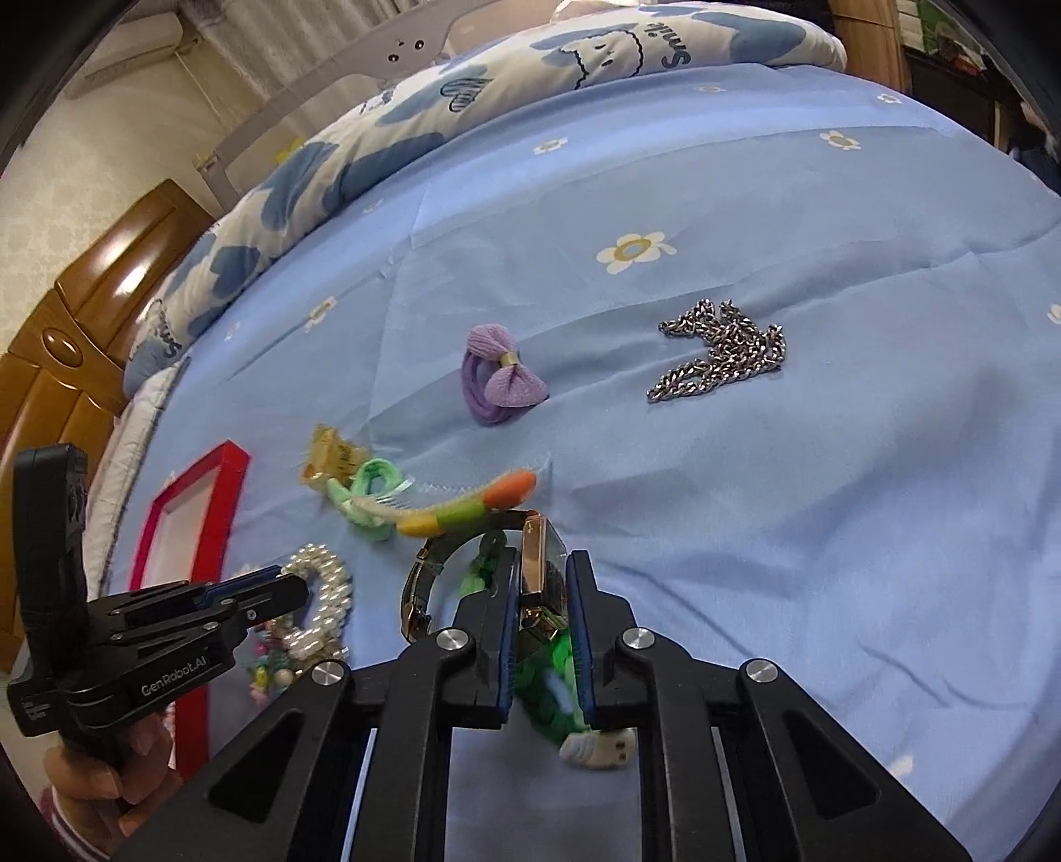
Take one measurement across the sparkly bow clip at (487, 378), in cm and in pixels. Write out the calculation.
Actual size: about 3.4 cm
Opposite edges: (464, 394), (518, 357)
Apparent size = sqrt((518 - 464)^2 + (394 - 357)^2) = 65 px
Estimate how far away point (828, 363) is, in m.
0.144
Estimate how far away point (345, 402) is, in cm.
26.4
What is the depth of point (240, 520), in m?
0.254
